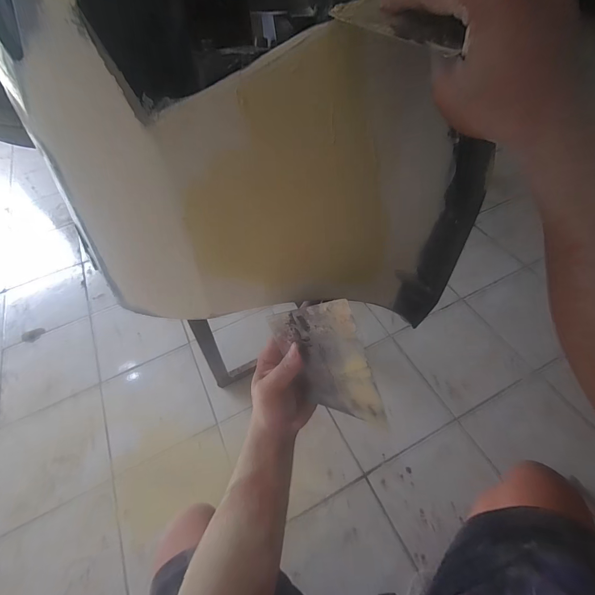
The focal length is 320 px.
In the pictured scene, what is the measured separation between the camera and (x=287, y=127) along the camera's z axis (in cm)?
25.3

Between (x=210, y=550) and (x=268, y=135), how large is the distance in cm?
39.6

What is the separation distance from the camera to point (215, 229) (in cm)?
26.3

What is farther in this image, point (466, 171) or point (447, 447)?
point (447, 447)

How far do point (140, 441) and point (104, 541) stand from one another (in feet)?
0.742

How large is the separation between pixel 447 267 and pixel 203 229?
1.198ft

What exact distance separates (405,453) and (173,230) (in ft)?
2.786

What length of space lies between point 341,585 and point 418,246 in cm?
75.2

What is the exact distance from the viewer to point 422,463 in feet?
2.751

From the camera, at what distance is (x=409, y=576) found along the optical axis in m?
0.689

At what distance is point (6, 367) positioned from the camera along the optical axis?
1.055 metres

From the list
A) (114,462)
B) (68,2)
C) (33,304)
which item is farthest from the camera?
(33,304)

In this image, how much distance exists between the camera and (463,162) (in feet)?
1.248

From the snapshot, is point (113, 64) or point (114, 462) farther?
point (114, 462)

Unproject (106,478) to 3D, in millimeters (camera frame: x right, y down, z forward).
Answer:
(-507, 480, 845)

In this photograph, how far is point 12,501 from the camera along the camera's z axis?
32.26 inches

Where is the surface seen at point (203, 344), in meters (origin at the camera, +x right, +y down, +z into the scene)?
(-0.230, 0.115, 0.782)

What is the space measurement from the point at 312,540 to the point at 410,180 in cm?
80.6

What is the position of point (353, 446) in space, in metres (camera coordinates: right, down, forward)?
(0.150, 0.398, 0.858)

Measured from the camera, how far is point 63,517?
79.7 cm

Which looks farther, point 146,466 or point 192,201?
point 146,466

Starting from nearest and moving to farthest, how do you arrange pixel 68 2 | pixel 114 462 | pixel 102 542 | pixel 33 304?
1. pixel 68 2
2. pixel 102 542
3. pixel 114 462
4. pixel 33 304

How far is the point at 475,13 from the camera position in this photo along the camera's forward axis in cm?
18.2
